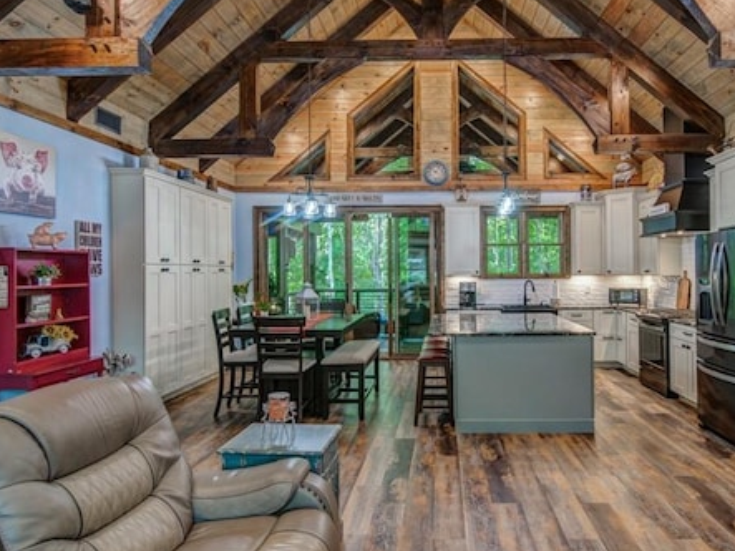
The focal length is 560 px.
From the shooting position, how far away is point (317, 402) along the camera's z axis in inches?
216

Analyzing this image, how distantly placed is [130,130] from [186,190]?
2.74ft

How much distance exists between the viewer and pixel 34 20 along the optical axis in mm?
4257

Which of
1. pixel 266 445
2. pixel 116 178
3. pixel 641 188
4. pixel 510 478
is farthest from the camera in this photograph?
pixel 641 188

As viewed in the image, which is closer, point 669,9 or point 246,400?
point 669,9

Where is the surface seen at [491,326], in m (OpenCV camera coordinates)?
(1.18, 0.47, 5.19)

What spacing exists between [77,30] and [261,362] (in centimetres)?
307

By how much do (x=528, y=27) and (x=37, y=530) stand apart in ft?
23.6

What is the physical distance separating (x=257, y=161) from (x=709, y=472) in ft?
22.9

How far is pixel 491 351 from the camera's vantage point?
4839 millimetres

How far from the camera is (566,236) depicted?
26.3ft

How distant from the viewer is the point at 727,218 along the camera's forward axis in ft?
14.4

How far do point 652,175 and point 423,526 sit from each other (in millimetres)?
6259

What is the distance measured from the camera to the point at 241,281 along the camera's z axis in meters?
8.61

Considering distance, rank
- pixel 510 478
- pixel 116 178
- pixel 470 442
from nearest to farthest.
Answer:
pixel 510 478 → pixel 470 442 → pixel 116 178

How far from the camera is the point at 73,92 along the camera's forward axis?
4.99m

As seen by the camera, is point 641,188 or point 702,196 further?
point 641,188

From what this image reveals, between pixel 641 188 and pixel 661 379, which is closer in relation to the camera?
pixel 661 379

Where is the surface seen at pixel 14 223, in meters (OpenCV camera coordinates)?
(-2.58, -0.39, 4.37)

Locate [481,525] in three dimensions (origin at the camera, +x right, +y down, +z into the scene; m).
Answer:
(0.65, 1.39, 3.13)

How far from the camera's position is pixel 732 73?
16.1 feet

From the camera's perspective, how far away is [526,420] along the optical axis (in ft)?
15.7

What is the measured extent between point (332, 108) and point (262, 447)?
6422mm
